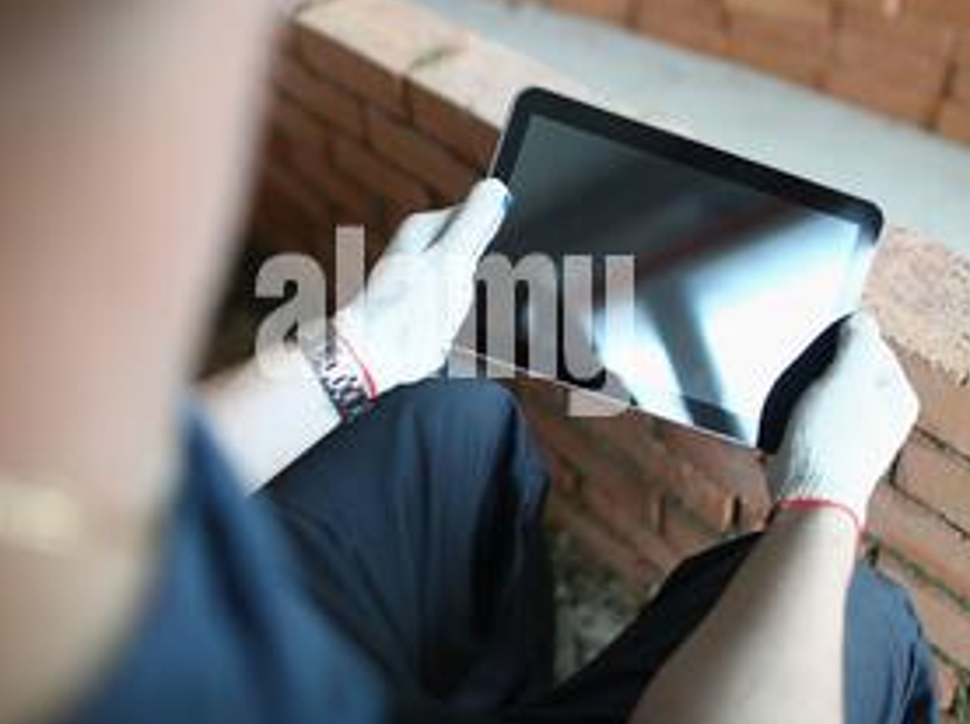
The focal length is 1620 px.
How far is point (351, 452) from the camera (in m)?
1.016
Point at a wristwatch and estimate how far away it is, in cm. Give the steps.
Location: (341, 372)
Edges: (316, 330), (362, 410)
Apparent size = √((362 - 316)² + (410 - 330)²) = 92 px
Actual size ≈ 6.1 cm
Depth = focal length · actual size / apparent size = 1620 · 6.1 / 92 = 107.4 cm
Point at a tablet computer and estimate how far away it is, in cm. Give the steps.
Location: (663, 271)
Edges: (506, 218), (838, 323)
Apparent size = √((838 - 506)² + (323 - 218)²) = 348 px
Actual size ≈ 22.6 cm
Depth = focal length · actual size / apparent size = 1620 · 22.6 / 348 = 105.2 cm
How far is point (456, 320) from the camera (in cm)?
112.5
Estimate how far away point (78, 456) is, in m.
0.595
